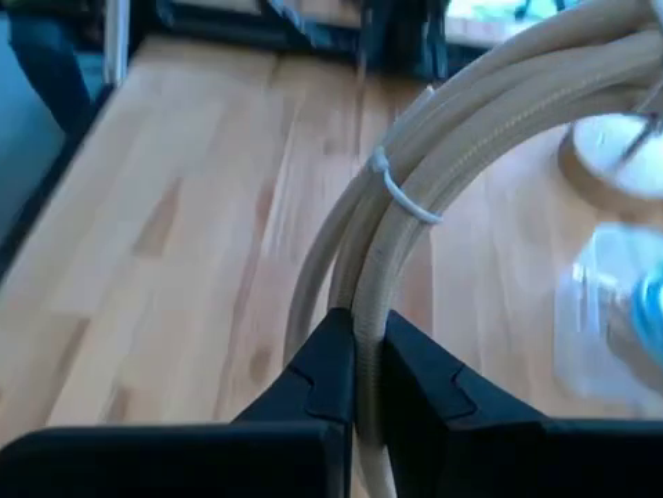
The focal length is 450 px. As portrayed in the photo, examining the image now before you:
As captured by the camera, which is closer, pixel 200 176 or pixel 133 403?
pixel 133 403

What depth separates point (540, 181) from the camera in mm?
549

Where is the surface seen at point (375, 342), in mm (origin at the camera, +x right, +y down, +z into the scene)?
(9, 19, 92)

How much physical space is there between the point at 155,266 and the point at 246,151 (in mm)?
178

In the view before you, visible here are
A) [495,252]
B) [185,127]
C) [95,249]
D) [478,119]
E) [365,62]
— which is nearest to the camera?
[478,119]

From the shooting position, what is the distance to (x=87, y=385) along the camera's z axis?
0.367 m

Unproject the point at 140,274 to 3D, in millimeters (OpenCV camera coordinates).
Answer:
(-184, 25, 427)

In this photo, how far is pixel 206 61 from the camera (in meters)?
0.615

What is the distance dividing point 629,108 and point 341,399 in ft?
0.265

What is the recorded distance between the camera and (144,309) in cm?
40.8

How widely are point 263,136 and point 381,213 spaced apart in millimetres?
476

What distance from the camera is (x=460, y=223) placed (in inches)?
19.74

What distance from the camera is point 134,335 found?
1.295ft

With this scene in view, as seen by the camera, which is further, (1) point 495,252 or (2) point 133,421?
(1) point 495,252

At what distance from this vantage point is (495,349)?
1.385ft

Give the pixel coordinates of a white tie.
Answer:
[406, 205]

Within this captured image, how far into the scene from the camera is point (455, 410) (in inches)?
2.40

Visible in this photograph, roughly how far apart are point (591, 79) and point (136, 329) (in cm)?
39.8
